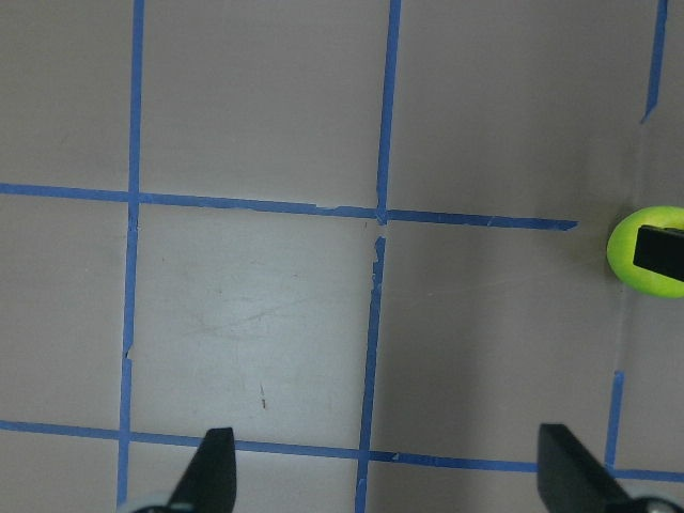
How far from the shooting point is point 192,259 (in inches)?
18.91

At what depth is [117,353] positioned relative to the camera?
49.0cm

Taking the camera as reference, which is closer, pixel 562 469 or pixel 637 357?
pixel 562 469

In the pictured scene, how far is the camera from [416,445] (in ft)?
1.603

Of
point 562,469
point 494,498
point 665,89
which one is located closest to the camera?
point 562,469

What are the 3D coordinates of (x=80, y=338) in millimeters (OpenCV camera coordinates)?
(-261, 79, 490)

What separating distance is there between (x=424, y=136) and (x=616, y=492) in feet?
1.286

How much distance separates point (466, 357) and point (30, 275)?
434 millimetres

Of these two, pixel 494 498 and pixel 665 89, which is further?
pixel 494 498

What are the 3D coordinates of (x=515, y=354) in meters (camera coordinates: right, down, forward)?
(0.165, 0.092, 0.478)

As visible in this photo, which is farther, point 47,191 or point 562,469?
point 47,191

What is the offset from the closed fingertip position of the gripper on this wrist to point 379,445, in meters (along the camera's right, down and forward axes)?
(0.022, 0.127, 0.329)

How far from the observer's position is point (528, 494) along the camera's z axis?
19.25 inches

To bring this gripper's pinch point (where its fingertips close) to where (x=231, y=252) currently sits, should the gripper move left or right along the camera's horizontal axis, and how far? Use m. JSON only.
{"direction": "left", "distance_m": 0.122}

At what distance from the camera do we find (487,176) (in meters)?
0.466

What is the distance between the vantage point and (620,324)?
473 mm

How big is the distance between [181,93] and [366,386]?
332 millimetres

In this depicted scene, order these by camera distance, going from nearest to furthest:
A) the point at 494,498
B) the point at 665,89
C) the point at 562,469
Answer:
the point at 562,469 → the point at 665,89 → the point at 494,498

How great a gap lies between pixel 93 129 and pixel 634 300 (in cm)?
54.1

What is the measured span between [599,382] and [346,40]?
0.404 meters

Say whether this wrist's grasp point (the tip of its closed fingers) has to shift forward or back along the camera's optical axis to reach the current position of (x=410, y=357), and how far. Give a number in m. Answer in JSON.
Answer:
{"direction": "forward", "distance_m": 0.321}

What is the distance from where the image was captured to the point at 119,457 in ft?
1.636

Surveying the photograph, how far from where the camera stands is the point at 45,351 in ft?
1.614

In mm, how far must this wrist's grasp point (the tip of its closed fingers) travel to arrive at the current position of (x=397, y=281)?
320

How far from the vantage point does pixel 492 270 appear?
47.2 centimetres

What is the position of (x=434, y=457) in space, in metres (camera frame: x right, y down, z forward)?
(0.088, 0.196, 0.488)
